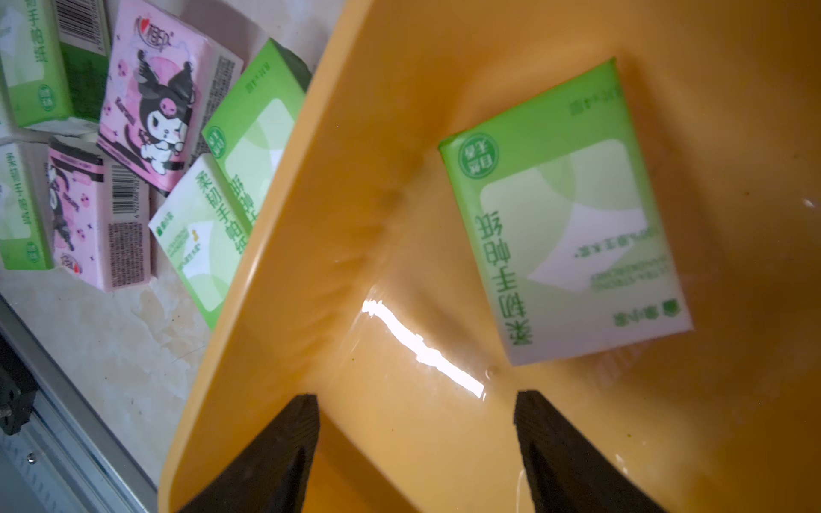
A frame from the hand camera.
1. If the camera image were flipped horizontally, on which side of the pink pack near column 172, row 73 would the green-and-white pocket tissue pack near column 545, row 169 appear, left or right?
Left
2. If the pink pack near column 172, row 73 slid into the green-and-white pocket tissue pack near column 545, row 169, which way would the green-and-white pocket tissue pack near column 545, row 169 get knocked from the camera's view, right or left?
Right
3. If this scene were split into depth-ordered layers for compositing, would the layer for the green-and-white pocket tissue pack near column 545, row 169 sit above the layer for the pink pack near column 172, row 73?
Yes
